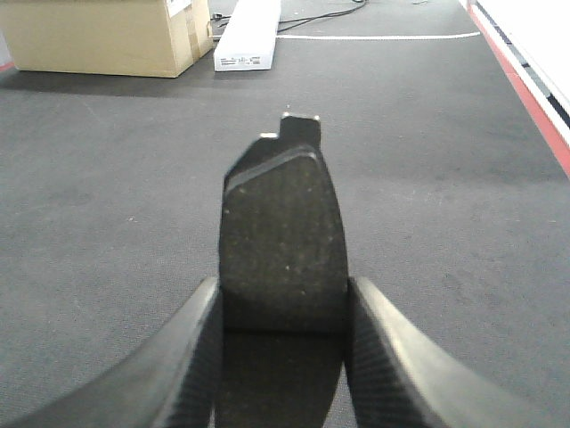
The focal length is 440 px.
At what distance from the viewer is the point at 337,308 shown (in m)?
0.119

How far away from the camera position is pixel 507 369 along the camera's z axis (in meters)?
0.400

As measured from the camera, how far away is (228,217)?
0.377ft

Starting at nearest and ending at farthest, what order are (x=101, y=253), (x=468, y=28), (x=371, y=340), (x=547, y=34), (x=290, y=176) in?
(x=371, y=340) < (x=290, y=176) < (x=101, y=253) < (x=547, y=34) < (x=468, y=28)

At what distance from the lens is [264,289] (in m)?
0.118

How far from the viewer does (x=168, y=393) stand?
0.223 ft

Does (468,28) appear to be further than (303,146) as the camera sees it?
Yes

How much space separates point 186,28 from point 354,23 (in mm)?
567

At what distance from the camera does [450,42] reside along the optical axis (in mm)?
1178

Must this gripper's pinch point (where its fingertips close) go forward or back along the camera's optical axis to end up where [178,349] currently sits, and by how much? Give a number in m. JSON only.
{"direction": "back", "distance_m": 0.038}

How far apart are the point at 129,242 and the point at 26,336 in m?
0.159

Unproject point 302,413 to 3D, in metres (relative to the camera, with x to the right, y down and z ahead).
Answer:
(0.005, 0.061, 0.126)

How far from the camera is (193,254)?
1.798 feet

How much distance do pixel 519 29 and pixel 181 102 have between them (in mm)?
838

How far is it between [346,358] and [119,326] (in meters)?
0.402

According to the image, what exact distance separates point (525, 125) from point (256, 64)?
60.6cm

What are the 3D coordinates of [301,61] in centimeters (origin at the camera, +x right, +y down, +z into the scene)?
(4.5, -35.1, 112.4)

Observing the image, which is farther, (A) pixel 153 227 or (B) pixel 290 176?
(A) pixel 153 227

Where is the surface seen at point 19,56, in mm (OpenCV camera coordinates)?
(-675, -365, 1133)

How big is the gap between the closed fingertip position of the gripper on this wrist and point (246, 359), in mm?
18

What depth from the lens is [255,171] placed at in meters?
0.114

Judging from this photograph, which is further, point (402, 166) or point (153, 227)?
point (402, 166)

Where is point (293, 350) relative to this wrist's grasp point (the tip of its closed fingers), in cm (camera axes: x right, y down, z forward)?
(0.3, 1.2, 0.2)

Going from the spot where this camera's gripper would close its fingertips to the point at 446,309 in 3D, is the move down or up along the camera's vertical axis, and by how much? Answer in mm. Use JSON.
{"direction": "down", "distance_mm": 84}

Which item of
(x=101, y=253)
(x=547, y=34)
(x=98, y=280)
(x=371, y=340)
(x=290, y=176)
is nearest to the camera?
(x=371, y=340)

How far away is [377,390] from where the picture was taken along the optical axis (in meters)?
0.090

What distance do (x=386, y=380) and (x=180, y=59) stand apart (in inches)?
42.57
